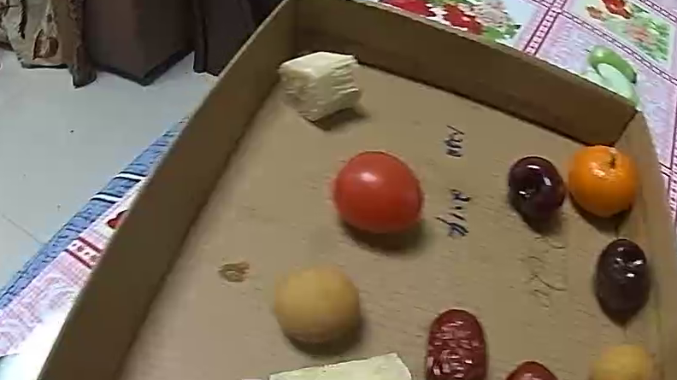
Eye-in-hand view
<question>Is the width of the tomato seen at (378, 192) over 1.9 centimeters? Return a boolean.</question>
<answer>true</answer>
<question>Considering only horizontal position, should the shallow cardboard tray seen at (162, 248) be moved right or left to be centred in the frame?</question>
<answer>right</answer>
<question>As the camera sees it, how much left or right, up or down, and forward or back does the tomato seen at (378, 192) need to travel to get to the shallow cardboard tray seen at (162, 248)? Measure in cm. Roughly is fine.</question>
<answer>8 left; 2 down; 1 back</answer>
